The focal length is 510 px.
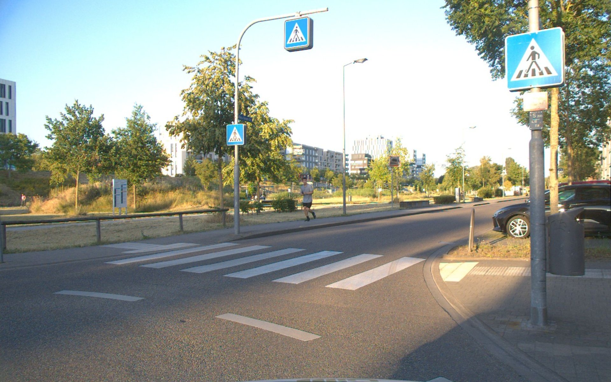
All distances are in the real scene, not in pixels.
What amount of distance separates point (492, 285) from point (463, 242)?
6615 mm

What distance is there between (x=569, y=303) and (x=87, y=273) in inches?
305

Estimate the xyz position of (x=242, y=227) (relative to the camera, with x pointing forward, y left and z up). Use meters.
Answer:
(17.43, 2.30, -1.29)

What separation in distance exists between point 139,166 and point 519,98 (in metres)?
27.7

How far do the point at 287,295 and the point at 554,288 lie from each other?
12.9 feet

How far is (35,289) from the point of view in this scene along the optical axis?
7.91 m

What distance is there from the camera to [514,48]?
5909mm

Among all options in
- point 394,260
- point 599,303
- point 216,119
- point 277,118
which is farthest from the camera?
point 277,118

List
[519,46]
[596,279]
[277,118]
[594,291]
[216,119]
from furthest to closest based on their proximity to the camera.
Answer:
[277,118]
[216,119]
[596,279]
[594,291]
[519,46]

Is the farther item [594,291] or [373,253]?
[373,253]

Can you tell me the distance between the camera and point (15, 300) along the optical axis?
278 inches

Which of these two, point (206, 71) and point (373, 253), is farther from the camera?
point (206, 71)

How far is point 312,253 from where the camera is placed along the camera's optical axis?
11.9 meters

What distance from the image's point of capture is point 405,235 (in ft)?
54.6

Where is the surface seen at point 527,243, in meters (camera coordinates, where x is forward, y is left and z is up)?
(13.81, -5.84, -1.42)

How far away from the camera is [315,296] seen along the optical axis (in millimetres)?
7314

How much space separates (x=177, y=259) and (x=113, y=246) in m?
3.49

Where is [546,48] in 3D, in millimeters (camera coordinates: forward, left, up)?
(5694, -2616, 1472)

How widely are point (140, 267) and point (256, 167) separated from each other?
2086cm

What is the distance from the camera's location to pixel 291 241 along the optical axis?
566 inches

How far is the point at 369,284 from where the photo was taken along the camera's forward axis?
831 cm

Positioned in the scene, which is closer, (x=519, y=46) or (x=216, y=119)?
(x=519, y=46)

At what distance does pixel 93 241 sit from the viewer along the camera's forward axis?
15.2 metres
